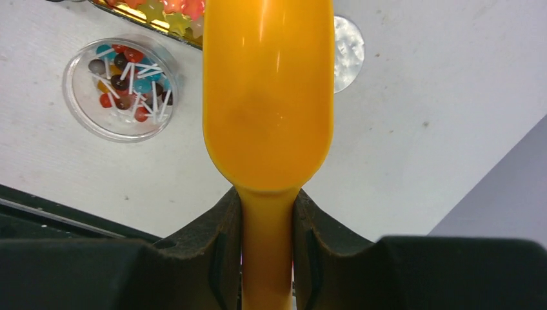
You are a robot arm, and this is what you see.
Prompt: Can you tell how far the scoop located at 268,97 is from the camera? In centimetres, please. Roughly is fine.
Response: 11

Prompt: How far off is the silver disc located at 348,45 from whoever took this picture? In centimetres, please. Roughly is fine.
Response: 30

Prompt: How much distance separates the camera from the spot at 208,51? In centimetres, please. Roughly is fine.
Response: 12

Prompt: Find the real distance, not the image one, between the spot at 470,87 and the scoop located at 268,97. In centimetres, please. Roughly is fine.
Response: 38

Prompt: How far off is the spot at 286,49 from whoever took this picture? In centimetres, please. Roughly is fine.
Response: 11

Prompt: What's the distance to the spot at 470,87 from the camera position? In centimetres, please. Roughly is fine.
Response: 37

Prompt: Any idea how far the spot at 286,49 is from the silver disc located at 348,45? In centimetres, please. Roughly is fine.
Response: 21

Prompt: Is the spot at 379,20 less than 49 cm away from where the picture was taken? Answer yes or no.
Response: Yes

